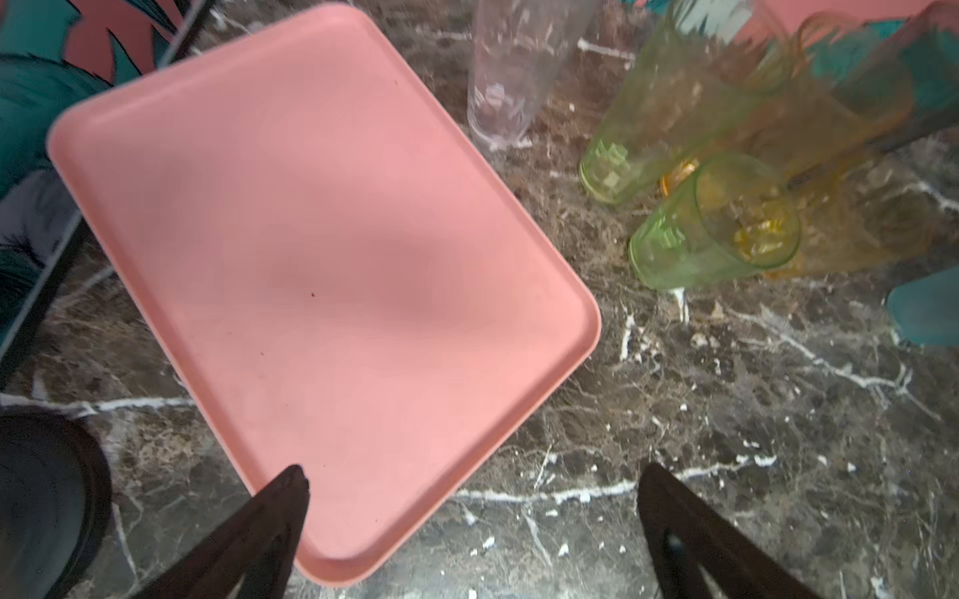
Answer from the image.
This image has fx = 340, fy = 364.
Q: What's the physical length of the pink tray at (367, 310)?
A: Approx. 394 millimetres.
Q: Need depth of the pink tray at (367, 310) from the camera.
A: Approx. 264 millimetres.
